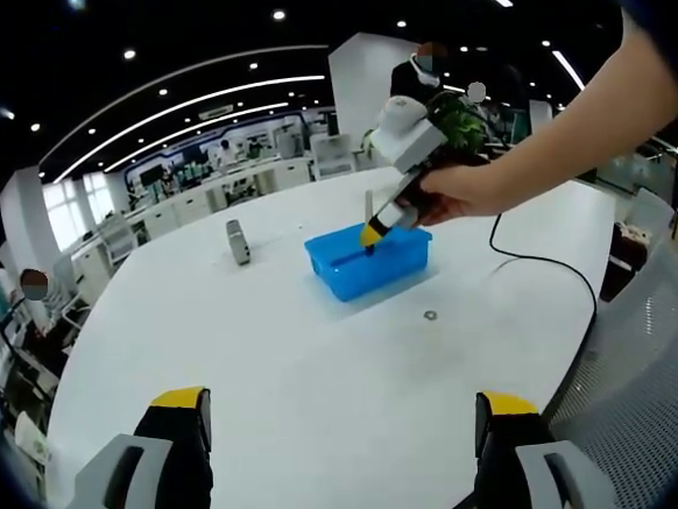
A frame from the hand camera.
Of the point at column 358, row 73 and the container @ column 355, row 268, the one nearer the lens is the container @ column 355, row 268.
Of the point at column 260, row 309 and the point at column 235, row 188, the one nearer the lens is the point at column 260, row 309.
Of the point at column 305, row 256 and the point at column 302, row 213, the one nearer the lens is the point at column 305, row 256.
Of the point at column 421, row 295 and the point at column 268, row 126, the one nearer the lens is the point at column 421, row 295.
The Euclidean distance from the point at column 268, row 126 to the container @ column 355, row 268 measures 539 cm.
